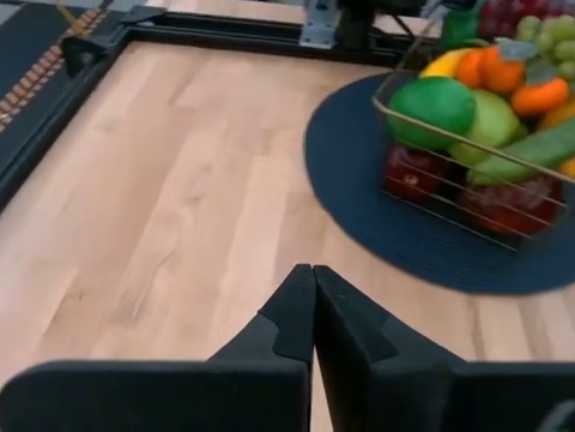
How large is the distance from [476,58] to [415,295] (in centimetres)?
24.2

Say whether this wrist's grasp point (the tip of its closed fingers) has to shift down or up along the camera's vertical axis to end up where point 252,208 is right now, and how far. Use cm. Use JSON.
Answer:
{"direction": "up", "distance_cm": 2.9}

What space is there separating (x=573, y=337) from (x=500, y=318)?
2.50 inches

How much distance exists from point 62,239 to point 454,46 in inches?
18.98

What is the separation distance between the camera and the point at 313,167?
1.522ft

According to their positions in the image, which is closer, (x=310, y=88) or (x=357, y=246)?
(x=357, y=246)

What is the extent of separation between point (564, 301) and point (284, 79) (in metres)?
0.443

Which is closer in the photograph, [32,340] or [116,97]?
[32,340]

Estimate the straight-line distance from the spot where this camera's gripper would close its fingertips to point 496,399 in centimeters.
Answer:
7.5

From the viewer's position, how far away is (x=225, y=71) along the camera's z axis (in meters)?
0.586

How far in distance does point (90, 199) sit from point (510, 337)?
1.452 ft

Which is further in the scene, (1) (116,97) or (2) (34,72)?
(2) (34,72)

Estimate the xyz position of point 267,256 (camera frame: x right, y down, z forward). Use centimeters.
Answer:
(-2.0, 4.0, 38.9)

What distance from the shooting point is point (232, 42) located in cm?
61.7

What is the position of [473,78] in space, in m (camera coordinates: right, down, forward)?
(0.185, -0.136, 0.388)

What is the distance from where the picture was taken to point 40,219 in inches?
15.85

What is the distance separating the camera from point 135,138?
0.487 meters

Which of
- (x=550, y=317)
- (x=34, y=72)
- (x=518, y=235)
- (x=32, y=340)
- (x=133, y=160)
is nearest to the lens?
(x=32, y=340)

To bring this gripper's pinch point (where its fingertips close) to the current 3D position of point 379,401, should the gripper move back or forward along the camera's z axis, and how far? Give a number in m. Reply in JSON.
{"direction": "back", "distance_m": 0.054}

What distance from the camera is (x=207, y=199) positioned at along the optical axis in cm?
43.1

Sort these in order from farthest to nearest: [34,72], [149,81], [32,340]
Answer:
1. [34,72]
2. [149,81]
3. [32,340]

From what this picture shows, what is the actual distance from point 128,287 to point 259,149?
0.226m

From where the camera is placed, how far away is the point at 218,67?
1.943ft

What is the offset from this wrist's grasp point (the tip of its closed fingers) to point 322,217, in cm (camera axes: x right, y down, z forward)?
(3.0, -1.8, 31.3)

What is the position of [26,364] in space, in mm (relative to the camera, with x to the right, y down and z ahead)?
(-216, 122, 312)

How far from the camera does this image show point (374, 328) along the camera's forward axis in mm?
70

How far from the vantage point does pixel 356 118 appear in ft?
1.714
